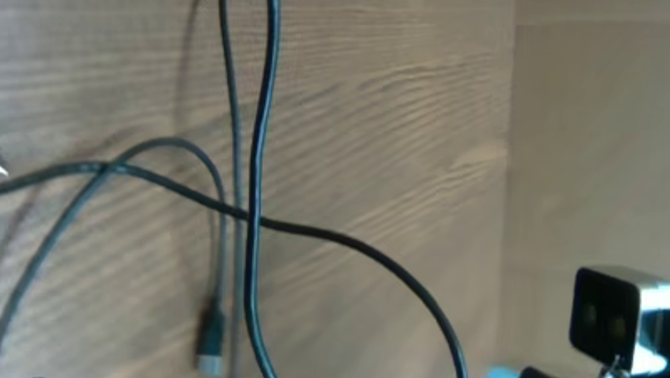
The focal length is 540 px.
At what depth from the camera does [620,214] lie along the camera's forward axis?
2.667 feet

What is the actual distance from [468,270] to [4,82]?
65.6cm

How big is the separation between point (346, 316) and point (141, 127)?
0.898 feet

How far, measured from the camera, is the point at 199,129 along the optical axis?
0.312 metres

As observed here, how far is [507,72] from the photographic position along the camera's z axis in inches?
31.75

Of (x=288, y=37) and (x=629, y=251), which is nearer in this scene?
(x=288, y=37)

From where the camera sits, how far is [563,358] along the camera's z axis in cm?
91.6

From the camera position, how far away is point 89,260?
0.849 feet

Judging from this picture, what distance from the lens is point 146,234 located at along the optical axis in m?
0.286

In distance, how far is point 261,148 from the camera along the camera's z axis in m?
0.352

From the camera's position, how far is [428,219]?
2.039 ft

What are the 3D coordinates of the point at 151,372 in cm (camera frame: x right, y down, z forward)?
(-10.3, 10.3, 29.8)

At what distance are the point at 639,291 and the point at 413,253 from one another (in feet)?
1.233

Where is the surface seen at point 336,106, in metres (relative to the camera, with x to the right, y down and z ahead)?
(0.001, -0.064, 0.429)

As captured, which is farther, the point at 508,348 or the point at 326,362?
the point at 508,348

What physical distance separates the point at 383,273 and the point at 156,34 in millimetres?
333

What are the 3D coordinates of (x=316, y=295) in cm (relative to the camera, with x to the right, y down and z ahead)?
(-1.5, 8.6, 43.6)

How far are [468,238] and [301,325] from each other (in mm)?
391

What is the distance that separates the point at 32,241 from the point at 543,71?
2.493ft

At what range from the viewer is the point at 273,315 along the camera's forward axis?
391 millimetres

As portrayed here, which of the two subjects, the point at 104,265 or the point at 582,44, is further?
the point at 582,44

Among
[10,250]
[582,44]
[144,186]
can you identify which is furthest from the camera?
[582,44]

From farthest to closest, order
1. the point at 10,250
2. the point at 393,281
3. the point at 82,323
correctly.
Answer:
the point at 393,281 > the point at 82,323 > the point at 10,250
